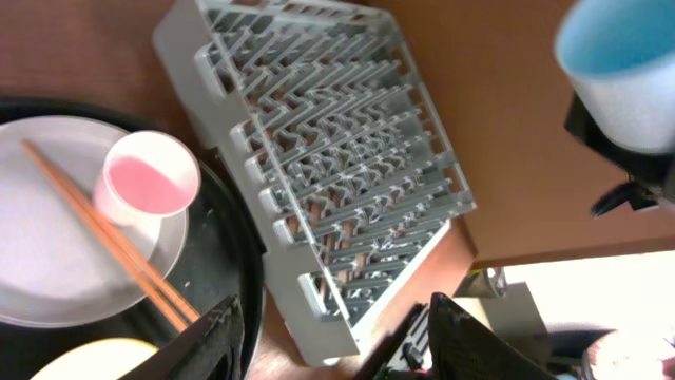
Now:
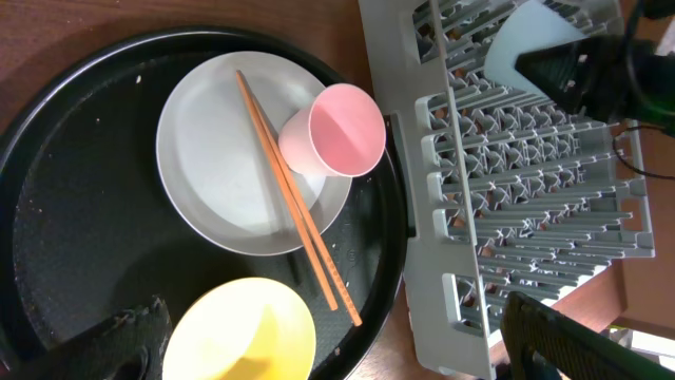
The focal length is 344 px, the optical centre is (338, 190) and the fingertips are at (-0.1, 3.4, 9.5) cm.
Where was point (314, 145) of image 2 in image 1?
[120, 196]
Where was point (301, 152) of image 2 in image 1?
[112, 206]
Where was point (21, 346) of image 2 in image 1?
out of view
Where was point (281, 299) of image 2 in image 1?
[129, 354]
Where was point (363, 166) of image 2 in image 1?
[182, 202]
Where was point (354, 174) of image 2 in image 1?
[175, 211]
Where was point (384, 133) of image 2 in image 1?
[196, 167]
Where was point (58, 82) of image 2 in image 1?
out of view
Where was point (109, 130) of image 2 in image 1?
out of view
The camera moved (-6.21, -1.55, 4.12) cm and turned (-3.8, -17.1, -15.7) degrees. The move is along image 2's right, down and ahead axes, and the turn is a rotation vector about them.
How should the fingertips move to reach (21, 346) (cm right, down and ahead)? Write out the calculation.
Match in image 1: out of view, so can't triangulate
Depth ≈ 22.6 cm
Right of the camera ≈ -21.0 cm
Down from the camera ≈ 10.4 cm
From the fingertips = (right, down, depth) − fingertips = (-21.0, 10.4, 22.6) − (-0.1, 3.4, 9.5) = (-20.9, 7.0, 13.1) cm
Would the fingertips close on that exact spot? no
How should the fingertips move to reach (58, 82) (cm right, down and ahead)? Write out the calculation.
Match in image 1: out of view, so can't triangulate
Depth ≈ 24.0 cm
Right of the camera ≈ -19.8 cm
Down from the camera ≈ -7.7 cm
From the fingertips = (right, down, depth) − fingertips = (-19.8, -7.7, 24.0) − (-0.1, 3.4, 9.5) = (-19.7, -11.1, 14.5) cm
Would the fingertips close on that exact spot? no
